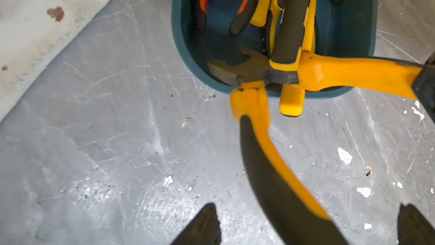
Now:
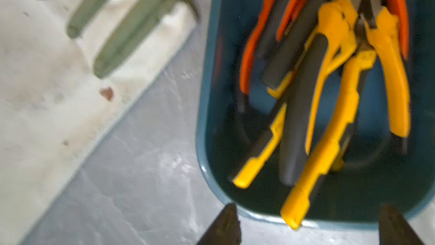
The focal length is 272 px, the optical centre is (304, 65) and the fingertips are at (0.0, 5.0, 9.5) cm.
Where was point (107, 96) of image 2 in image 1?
[57, 16]
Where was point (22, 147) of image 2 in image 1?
out of view
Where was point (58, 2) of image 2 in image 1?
out of view
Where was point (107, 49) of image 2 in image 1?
out of view
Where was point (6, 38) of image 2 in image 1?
out of view
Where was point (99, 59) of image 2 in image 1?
out of view
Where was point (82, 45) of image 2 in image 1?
out of view
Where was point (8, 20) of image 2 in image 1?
out of view
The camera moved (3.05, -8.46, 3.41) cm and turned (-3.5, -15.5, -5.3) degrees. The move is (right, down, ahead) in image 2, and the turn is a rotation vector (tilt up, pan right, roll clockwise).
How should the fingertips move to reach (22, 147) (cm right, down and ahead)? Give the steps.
Match in image 1: out of view, so can't triangulate
Depth ≈ 20.5 cm
Right of the camera ≈ -21.4 cm
Down from the camera ≈ 5.8 cm
Offset = (right, down, depth) - fingertips = (-21.4, 5.8, 20.5) - (0.0, 5.0, 9.5) = (-21.4, 0.8, 11.0) cm
Between the fingers? no
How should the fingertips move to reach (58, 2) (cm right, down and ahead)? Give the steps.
Match in image 1: out of view, so can't triangulate
Depth ≈ 20.1 cm
Right of the camera ≈ -18.3 cm
Down from the camera ≈ -4.3 cm
Offset = (right, down, depth) - fingertips = (-18.3, -4.3, 20.1) - (0.0, 5.0, 9.5) = (-18.3, -9.3, 10.6) cm
Between the fingers? no
